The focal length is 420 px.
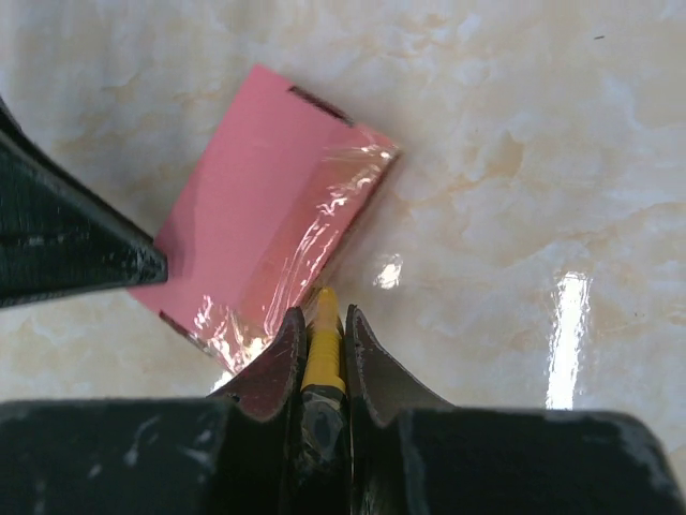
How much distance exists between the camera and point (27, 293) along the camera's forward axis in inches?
6.27

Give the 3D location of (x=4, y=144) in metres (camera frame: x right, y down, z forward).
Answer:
(-0.118, -0.041, 0.144)

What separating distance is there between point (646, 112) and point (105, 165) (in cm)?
27.9

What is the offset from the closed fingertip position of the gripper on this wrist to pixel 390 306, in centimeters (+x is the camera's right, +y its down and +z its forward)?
(2.7, 0.2, 5.6)

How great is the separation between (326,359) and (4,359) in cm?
26.5

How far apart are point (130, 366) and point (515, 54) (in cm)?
26.0

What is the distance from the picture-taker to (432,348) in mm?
200

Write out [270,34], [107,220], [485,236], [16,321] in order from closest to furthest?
[107,220] → [485,236] → [270,34] → [16,321]

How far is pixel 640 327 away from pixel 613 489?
185 mm

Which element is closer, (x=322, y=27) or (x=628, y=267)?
(x=628, y=267)

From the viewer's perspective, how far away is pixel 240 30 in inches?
8.85

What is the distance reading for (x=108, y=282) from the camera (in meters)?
0.176

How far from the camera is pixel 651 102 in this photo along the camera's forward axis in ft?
0.588

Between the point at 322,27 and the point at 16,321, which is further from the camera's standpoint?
the point at 16,321

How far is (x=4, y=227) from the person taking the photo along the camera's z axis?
0.504 feet

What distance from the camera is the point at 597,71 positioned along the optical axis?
0.184 m

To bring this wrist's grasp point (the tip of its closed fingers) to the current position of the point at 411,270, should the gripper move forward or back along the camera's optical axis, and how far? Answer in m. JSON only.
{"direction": "forward", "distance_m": 0.054}

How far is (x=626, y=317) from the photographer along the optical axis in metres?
0.181

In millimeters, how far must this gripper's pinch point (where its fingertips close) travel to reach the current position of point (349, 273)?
63

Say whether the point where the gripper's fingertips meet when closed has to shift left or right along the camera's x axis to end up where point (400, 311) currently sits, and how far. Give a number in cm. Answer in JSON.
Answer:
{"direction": "right", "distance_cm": 3.2}

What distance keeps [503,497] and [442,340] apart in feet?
0.572

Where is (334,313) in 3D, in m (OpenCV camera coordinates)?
(-0.003, 0.018, 0.145)

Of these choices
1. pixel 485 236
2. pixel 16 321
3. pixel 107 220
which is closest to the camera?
pixel 107 220

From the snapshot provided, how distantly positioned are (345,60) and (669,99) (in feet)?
0.478

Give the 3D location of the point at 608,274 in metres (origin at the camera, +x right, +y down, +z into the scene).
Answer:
(0.117, 0.006, 0.183)

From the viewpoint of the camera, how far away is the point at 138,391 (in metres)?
0.239

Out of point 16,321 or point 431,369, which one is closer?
point 431,369
